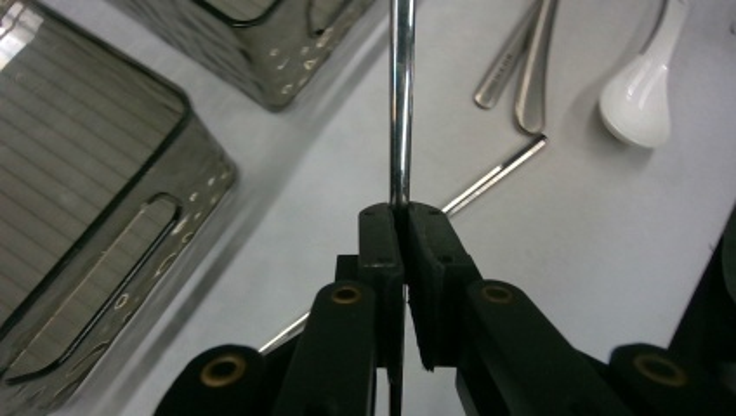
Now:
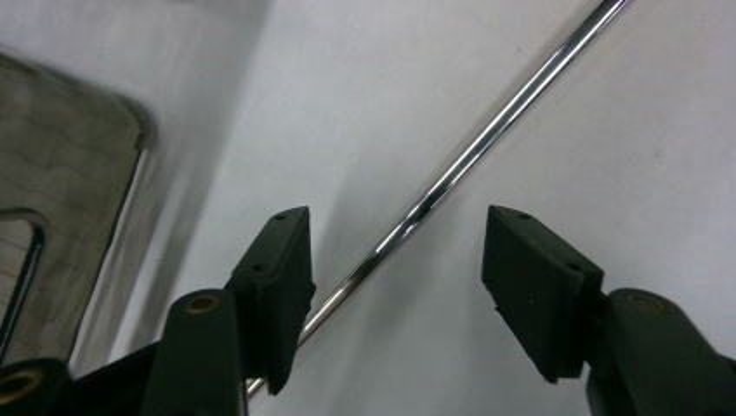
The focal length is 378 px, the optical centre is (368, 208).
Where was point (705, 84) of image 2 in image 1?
[553, 219]
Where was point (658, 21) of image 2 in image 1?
[530, 182]
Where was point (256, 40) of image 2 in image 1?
[311, 145]
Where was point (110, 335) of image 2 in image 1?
[165, 302]
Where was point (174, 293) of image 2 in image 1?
[218, 282]
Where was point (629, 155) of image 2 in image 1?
[511, 250]
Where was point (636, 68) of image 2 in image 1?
[518, 203]
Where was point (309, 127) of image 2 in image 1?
[330, 198]
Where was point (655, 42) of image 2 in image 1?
[528, 192]
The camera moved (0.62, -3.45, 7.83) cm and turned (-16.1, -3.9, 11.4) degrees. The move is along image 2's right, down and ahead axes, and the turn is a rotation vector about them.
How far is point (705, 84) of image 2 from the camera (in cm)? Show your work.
In image 1: (553, 219)
Lens distortion: small
Corrected for the turn = (553, 219) rotated by (16.1, 3.9, -11.4) degrees = (583, 66)
Disparity in x = 583 - 705 = -122 px
Pixels from centre = 583 - 368 = 215 px
Depth = (focal length × move right - pixels from centre × move ahead) / disparity = (378 × 0.62 - 215 × 7.83) / (-122) = (234.36 - 1683.45) / (-122) = -1449.09 / (-122) = 11.9 cm
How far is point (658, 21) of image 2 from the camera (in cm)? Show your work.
In image 1: (530, 182)
Lens distortion: small
Corrected for the turn = (530, 182) rotated by (16.1, 3.9, -11.4) degrees = (555, 29)
Disparity in x = 555 - 658 = -103 px
Pixels from centre = 555 - 368 = 187 px
Depth = (focal length × move right - pixels from centre × move ahead) / disparity = (378 × 0.62 - 187 × 7.83) / (-103) = (234.36 - 1464.21) / (-103) = -1229.85 / (-103) = 11.9 cm
